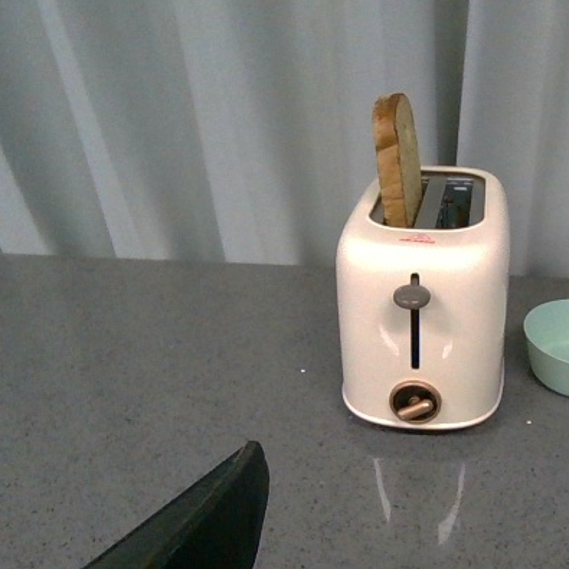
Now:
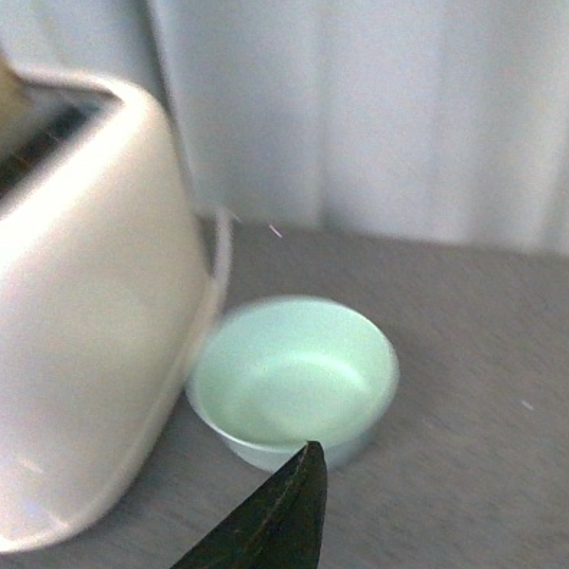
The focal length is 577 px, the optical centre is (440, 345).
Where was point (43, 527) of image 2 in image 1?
[476, 417]
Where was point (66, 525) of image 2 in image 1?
[484, 417]
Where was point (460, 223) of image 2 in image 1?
out of view
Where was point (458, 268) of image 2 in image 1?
out of view
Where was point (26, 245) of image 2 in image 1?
[505, 231]
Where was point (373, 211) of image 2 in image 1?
out of view
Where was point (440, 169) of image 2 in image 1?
out of view
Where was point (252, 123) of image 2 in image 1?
hidden
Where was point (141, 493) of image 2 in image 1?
[505, 413]
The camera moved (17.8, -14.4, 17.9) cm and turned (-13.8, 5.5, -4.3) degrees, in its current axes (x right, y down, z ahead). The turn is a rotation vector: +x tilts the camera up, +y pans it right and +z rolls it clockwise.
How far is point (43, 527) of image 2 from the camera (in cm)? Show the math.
In image 1: (476, 417)
Lens distortion: small
Corrected for the turn = (476, 417) rotated by (13.8, -5.5, 4.3) degrees = (420, 278)
Parallax in x = 420 - 43 = 377 px
Pixels from centre = 420 - 440 = -20 px
Depth = (focal length * move right - pixels from centre * move ahead) / parallax = (577 * 17.8 - (-20) * 17.9) / 377 = (10270.6 - (-358)) / 377 = 10628.6 / 377 = 28.2 cm
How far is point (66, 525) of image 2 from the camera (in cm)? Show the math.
In image 1: (484, 417)
Lens distortion: small
Corrected for the turn = (484, 417) rotated by (13.8, -5.5, 4.3) degrees = (428, 278)
Parallax in x = 428 - 66 = 362 px
Pixels from centre = 428 - 440 = -12 px
Depth = (focal length * move right - pixels from centre * move ahead) / parallax = (577 * 17.8 - (-12) * 17.9) / 362 = (10270.6 - (-214.8)) / 362 = 10485.4 / 362 = 29.0 cm
